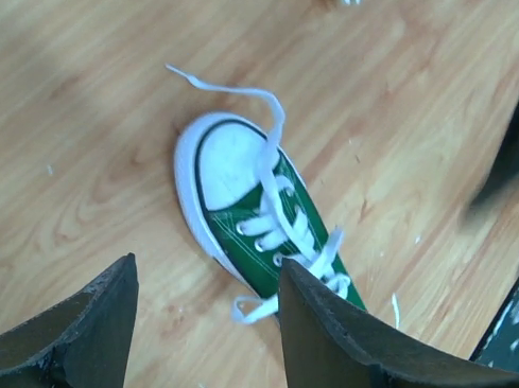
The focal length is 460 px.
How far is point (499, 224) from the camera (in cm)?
48.7
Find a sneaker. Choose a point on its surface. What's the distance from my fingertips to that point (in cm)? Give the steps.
Where the fingertips would meet: pixel (207, 266), depth ~ 14.9 cm
Sneaker: pixel (248, 210), depth ~ 31.4 cm
Ahead = object depth - fingertip depth = 31.4 - 14.9 = 16.5 cm
Right of the fingertips ~ 2.6 cm
Down from the fingertips ~ -1.9 cm
Straight-line distance = sqrt(ahead**2 + right**2 + down**2) = sqrt(16.5**2 + 2.6**2 + (-1.9)**2) = 16.8 cm
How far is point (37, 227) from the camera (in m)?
0.30
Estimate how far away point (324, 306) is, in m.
0.10
